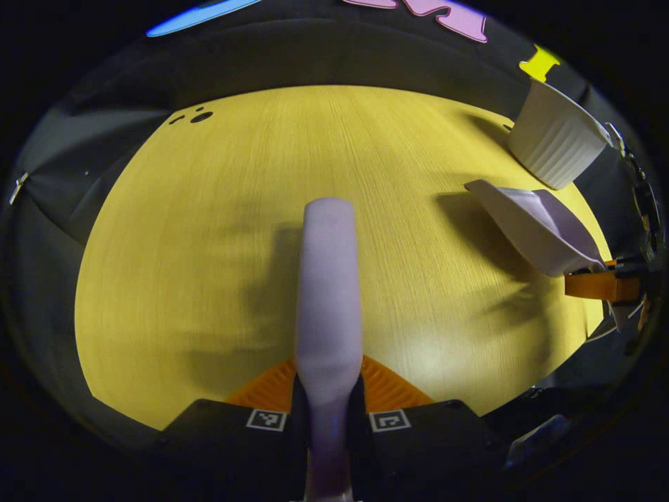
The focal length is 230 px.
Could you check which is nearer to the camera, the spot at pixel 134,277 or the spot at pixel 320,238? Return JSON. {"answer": "spot at pixel 320,238"}
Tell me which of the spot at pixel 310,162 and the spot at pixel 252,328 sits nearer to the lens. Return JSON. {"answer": "spot at pixel 252,328"}
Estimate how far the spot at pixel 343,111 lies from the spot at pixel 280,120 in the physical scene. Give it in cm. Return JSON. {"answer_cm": 10.5}
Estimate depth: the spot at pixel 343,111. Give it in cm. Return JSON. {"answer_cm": 30.2}
